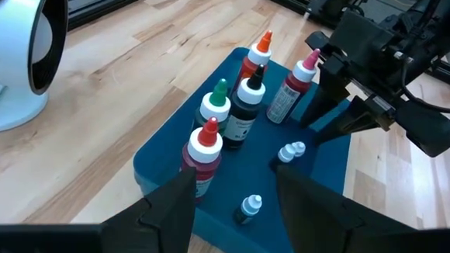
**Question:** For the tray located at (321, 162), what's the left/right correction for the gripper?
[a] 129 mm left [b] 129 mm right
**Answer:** [b] 129 mm right

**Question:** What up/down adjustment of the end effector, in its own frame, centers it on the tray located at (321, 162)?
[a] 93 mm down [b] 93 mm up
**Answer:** [a] 93 mm down

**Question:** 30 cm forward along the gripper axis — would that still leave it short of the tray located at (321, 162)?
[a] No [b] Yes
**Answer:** [a] No

